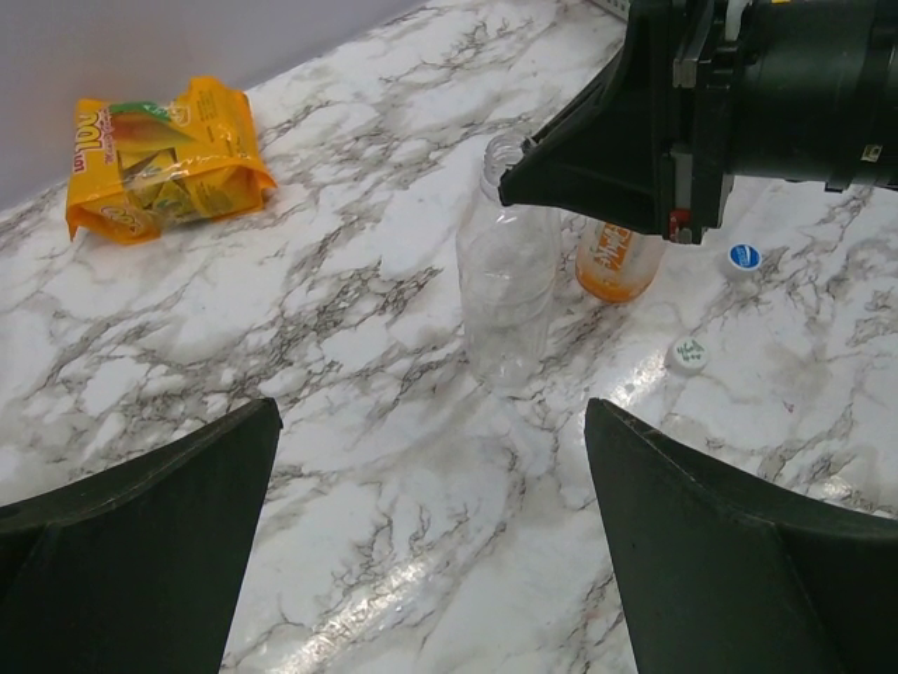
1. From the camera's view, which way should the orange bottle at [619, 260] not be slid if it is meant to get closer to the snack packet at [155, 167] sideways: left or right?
right
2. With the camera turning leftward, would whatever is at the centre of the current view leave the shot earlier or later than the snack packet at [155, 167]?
earlier
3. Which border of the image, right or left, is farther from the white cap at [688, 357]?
left
